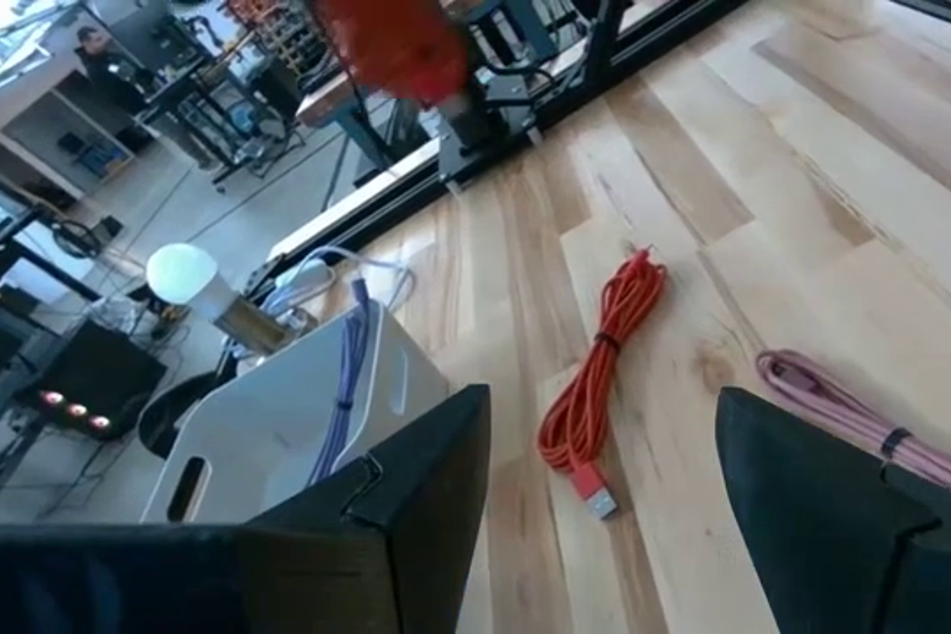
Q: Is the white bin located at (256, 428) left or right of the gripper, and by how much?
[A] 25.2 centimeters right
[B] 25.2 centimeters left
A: [B]
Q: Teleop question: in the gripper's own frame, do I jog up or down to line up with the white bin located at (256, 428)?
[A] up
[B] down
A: [B]
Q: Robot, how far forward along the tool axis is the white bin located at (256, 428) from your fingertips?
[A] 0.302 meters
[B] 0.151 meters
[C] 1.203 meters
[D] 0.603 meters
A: [A]
